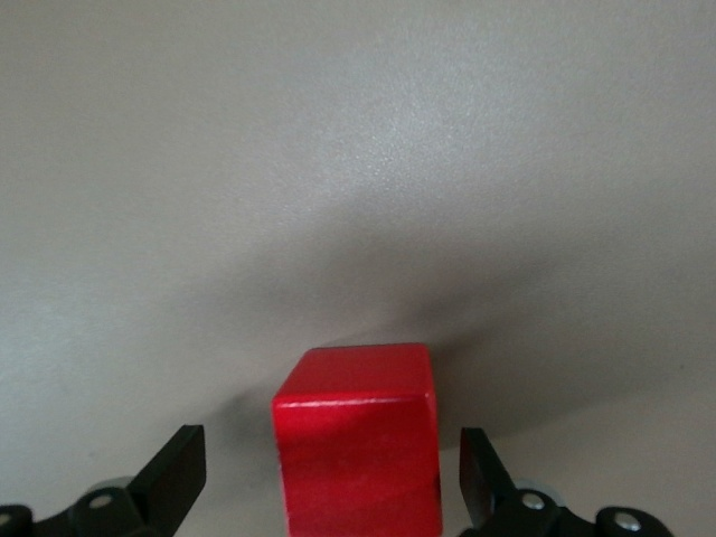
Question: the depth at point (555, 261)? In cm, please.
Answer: 15.8

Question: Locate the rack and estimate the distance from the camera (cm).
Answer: Can't see any rack

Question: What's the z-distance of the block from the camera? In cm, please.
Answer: 12.5

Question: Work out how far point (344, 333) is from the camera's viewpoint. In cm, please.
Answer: 17.0

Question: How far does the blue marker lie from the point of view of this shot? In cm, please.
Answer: Not found

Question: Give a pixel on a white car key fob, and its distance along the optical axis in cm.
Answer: Not in view

